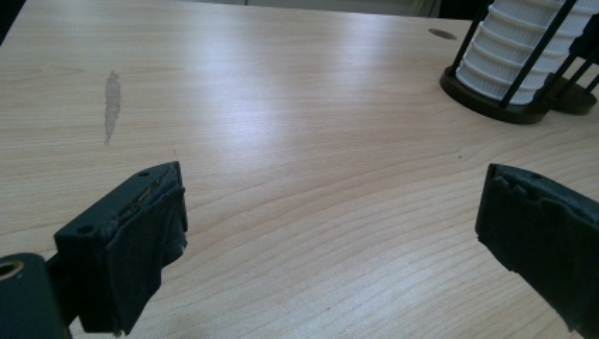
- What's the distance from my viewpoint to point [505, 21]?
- 268 mm.
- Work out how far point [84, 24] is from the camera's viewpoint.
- 291 mm.
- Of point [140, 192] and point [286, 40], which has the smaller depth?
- Point [140, 192].
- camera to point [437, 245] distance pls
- 162 mm.
